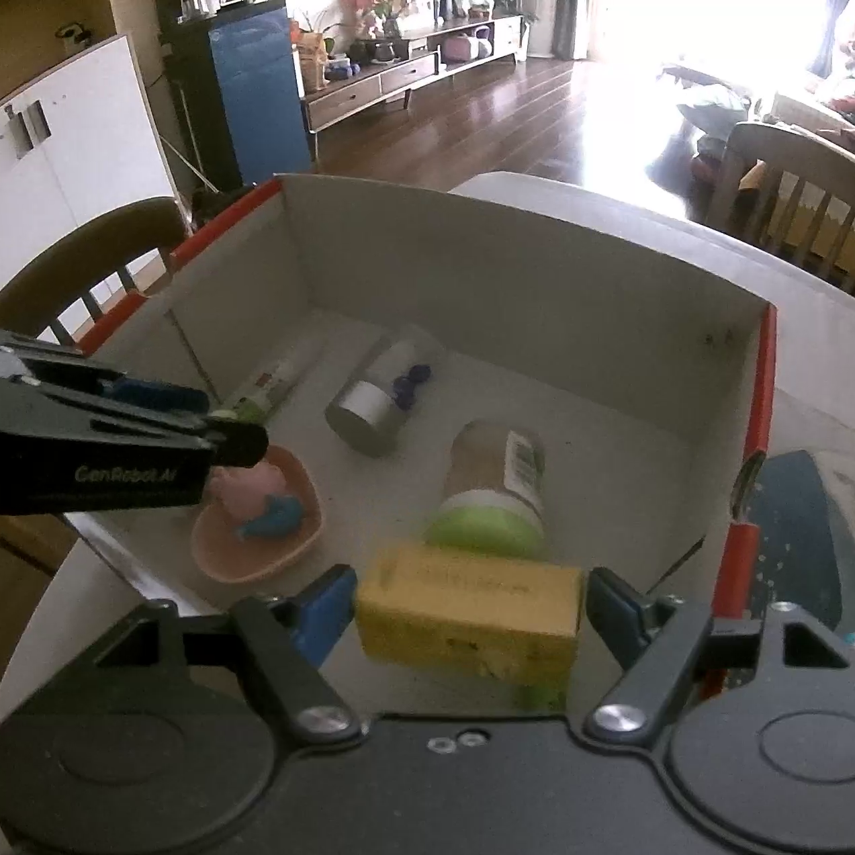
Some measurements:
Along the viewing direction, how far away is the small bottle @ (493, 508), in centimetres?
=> 18.0 cm
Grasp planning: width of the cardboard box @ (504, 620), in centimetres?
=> 3.2 cm
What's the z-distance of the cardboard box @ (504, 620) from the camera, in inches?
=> 4.8 in
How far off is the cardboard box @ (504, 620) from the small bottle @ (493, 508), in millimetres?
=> 62 mm
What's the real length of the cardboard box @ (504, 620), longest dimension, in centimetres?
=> 5.7 cm
